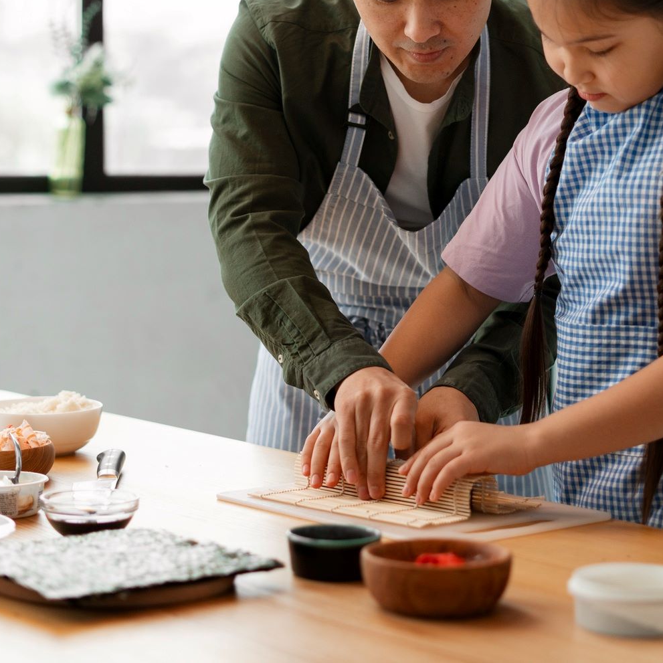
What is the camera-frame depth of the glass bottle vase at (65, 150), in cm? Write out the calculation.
Edges: (73, 106), (63, 195)
Physical span across the line of sight ≈ 24.0 cm
Apparent span = sqrt((73 - 63)^2 + (195 - 106)^2) = 90 px
Focal length ≈ 1350 px
Distance from the camera = focal length * physical span / apparent span = 1350 * 24.0 / 90 = 360.0 cm
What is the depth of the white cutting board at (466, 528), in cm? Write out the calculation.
Edges: (221, 501), (610, 519)
Physical span across the line of sight ≈ 35.7 cm
Apparent span = sqrt((610 - 221)^2 + (519 - 501)^2) = 389 px
Distance from the camera = focal length * physical span / apparent span = 1350 * 35.7 / 389 = 123.9 cm
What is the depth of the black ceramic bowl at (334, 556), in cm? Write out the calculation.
Edges: (287, 535), (380, 539)
Physical span across the line of sight ≈ 7.1 cm
Apparent span = sqrt((380 - 287)^2 + (539 - 535)^2) = 93 px
Distance from the camera = focal length * physical span / apparent span = 1350 * 7.1 / 93 = 103.1 cm
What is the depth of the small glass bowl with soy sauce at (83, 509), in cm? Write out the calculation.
Edges: (40, 507), (138, 503)
Physical span across the line of sight ≈ 8.4 cm
Apparent span = sqrt((138 - 40)^2 + (507 - 503)^2) = 98 px
Distance from the camera = focal length * physical span / apparent span = 1350 * 8.4 / 98 = 115.7 cm
